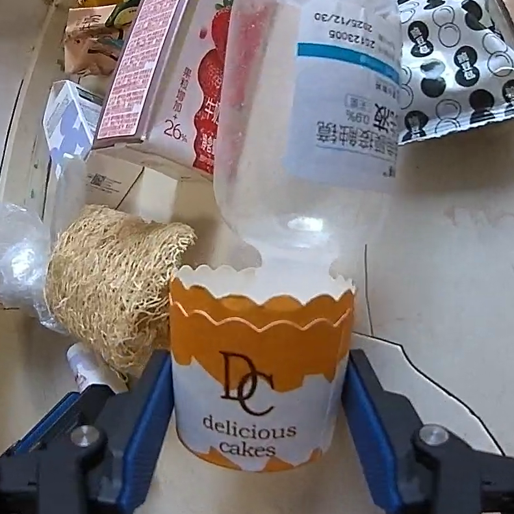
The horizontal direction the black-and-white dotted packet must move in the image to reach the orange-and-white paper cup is left.
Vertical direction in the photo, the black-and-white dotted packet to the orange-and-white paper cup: down.
